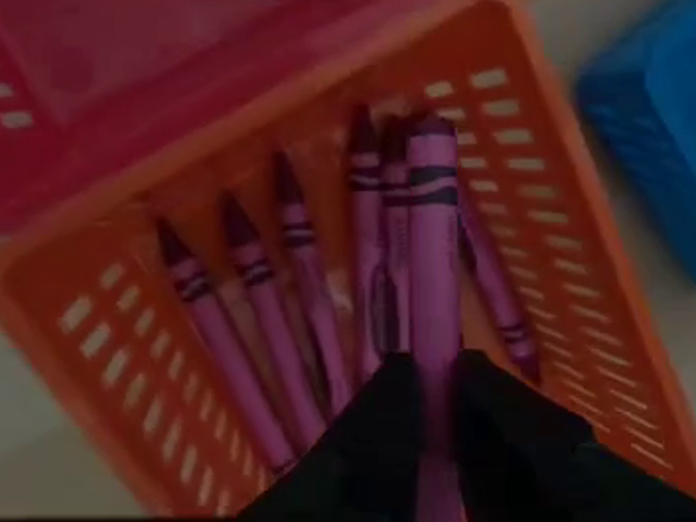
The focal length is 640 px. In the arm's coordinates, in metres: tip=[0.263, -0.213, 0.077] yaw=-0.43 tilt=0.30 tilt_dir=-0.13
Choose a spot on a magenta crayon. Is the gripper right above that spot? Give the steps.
Magenta crayon: pixel (430, 262)
Where the gripper would land: (344, 269)
Gap right in the image: about -0.004 m
Gap up in the image: about 0.022 m
Image right, in the arm's axes = (cos(yaw), sin(yaw)) = (cos(-0.43), sin(-0.43)) = (0.909, -0.417)
Image up, in the arm's axes = (-sin(yaw), cos(yaw)) = (0.417, 0.909)
Move = gap right * image right + gap up * image up = -0.004 * (0.909, -0.417) + 0.022 * (0.417, 0.909) = (0.006, 0.022) m
Target = tip + move = (0.263, -0.213) + (0.006, 0.022) = (0.269, -0.191) m
Distance to move = sqrt(0.006^2 + 0.022^2) = 0.023 m
Lined up (within 0.02 m)? 0.023 >= 0.02, so no
